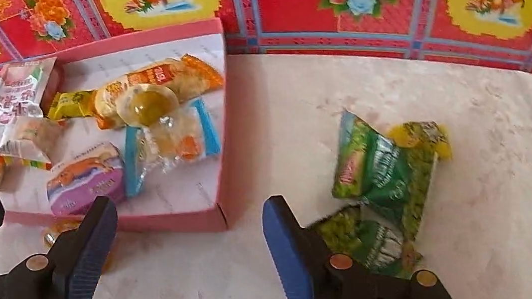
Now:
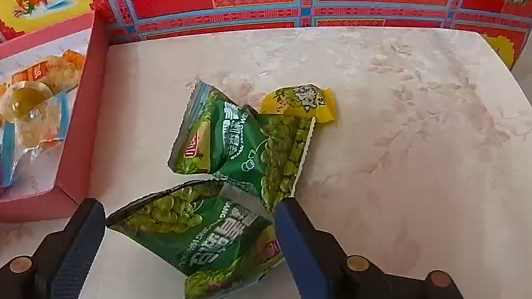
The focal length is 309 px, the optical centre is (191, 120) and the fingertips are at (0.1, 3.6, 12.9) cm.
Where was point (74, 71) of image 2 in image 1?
[200, 79]
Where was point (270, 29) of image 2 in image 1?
[384, 58]
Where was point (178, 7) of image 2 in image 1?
[304, 26]
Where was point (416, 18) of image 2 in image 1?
[503, 60]
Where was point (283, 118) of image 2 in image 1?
[417, 152]
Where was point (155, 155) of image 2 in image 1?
[292, 177]
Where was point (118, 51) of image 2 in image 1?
[238, 62]
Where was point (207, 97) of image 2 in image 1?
[353, 126]
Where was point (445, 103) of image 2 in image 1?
[526, 145]
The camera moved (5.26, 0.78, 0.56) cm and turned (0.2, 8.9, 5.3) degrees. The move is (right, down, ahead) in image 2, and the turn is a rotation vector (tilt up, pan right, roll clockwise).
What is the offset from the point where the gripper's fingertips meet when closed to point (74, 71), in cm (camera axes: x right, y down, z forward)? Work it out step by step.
In image 1: (200, 79)
Lens distortion: too large to triangulate
Depth by eye ~ 20.2 cm
Right of the camera ~ -8.1 cm
Down from the camera ~ -3.4 cm
From the fingertips = (right, down, depth) - fingertips = (-8.1, -3.4, 20.2) - (0.1, 3.6, 12.9) = (-8.2, -7.0, 7.3) cm
Between the fingers? no
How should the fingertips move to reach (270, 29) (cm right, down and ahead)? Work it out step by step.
In image 1: (384, 58)
Lens distortion: too large to triangulate
Depth by eye ~ 20.8 cm
Right of the camera ~ 5.6 cm
Down from the camera ~ -6.5 cm
From the fingertips = (right, down, depth) - fingertips = (5.6, -6.5, 20.8) - (0.1, 3.6, 12.9) = (5.5, -10.1, 7.9) cm
Between the fingers? no
